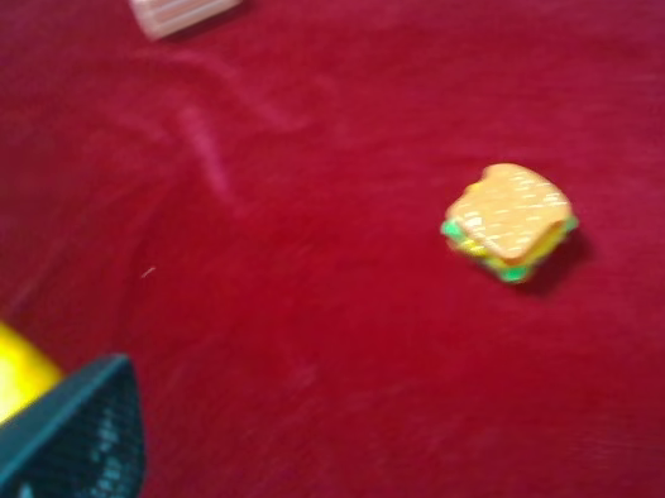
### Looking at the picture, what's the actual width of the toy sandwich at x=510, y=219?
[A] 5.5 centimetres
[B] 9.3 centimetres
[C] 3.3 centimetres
[A]

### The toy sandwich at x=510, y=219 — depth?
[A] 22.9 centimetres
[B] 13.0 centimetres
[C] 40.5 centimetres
[C]

